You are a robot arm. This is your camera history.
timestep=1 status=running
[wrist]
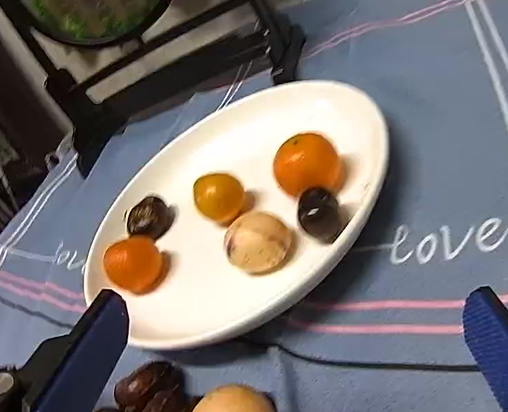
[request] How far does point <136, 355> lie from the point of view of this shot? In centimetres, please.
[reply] roughly 28.1 cm
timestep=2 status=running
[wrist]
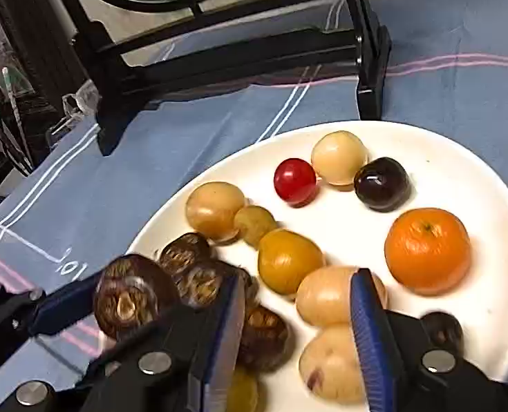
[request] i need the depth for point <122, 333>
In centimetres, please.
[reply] roughly 17.5 cm
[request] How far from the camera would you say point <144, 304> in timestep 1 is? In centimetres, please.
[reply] roughly 29.8 cm
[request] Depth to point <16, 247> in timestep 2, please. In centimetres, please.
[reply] roughly 42.3 cm
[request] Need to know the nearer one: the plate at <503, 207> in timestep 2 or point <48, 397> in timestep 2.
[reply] point <48, 397> in timestep 2
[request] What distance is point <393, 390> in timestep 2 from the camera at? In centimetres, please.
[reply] roughly 6.9 cm
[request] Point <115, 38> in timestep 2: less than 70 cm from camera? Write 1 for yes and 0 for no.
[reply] 0
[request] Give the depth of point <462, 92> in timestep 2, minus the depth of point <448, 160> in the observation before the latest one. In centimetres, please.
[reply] 7.1 cm
